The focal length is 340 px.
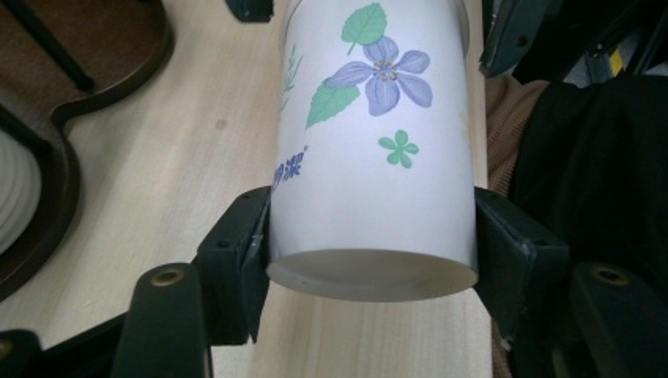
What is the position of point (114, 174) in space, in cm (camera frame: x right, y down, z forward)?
(-10.5, -0.7, 16.2)

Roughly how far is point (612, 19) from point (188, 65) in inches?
17.05

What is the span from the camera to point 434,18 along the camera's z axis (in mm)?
83

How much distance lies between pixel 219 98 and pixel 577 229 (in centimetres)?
24.5

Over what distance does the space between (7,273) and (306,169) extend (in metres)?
0.139

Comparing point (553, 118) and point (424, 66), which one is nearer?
point (424, 66)

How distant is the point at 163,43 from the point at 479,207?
0.606 ft

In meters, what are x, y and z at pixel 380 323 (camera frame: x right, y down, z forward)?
(0.021, 0.061, 0.155)

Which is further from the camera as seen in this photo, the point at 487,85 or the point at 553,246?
the point at 487,85

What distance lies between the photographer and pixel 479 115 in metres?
0.210

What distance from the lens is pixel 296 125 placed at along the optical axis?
0.252ft

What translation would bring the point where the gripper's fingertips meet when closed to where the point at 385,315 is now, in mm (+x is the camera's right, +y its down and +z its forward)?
(14, 51, 43)

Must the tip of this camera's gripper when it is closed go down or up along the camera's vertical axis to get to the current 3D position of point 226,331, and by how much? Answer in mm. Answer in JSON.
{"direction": "down", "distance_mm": 22}

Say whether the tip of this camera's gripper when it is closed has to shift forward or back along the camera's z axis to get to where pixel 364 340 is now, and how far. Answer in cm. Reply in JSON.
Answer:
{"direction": "forward", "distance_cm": 3.8}

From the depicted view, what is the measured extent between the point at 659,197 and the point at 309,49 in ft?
0.792

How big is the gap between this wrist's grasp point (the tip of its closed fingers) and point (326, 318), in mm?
65

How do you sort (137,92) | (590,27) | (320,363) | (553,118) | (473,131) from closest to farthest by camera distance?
(320,363), (137,92), (473,131), (553,118), (590,27)

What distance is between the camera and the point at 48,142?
5.89 inches

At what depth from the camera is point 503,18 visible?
0.305 ft

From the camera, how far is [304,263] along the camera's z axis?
7.2 centimetres

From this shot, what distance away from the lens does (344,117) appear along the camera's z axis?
7.0 cm

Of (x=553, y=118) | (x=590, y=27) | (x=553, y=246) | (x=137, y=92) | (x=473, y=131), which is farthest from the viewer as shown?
(x=590, y=27)

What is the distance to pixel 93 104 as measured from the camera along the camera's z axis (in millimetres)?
168

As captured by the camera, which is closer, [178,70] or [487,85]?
[178,70]

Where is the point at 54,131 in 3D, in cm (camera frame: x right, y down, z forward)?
(-12.8, -2.6, 15.4)

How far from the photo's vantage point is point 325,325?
151 mm

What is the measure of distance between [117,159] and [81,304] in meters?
0.067
